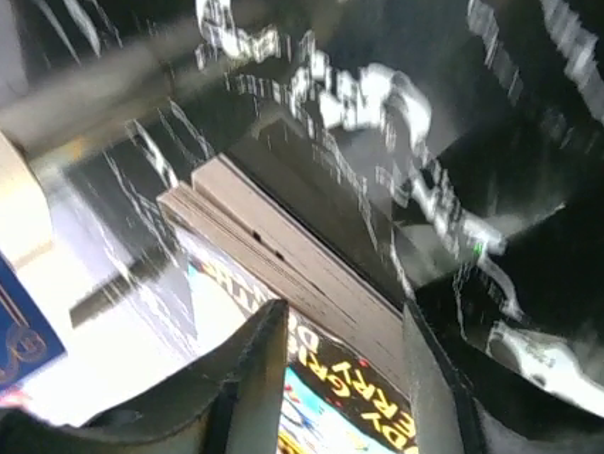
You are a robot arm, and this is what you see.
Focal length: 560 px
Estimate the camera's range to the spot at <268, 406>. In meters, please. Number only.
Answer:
0.111
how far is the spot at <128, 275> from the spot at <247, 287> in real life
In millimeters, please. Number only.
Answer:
280
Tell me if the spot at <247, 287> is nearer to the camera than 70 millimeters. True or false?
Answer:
false
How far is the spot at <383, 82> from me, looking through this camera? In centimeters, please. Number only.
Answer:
10.4
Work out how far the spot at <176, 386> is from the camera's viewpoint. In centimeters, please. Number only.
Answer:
8.9
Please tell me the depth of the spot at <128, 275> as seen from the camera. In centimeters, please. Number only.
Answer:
41.8
